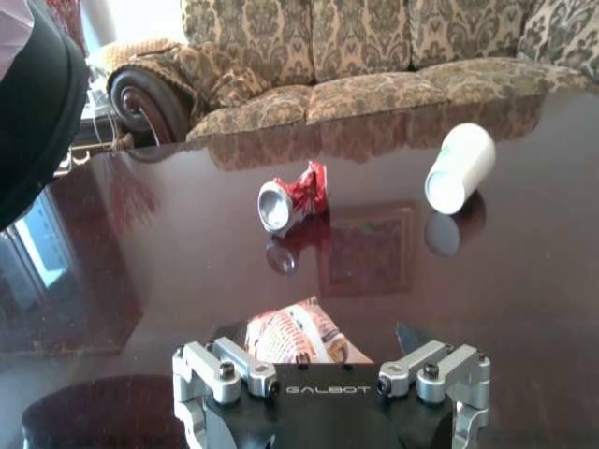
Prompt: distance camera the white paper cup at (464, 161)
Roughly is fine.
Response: About 0.44 meters

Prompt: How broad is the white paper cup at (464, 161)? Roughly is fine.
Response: About 0.07 meters

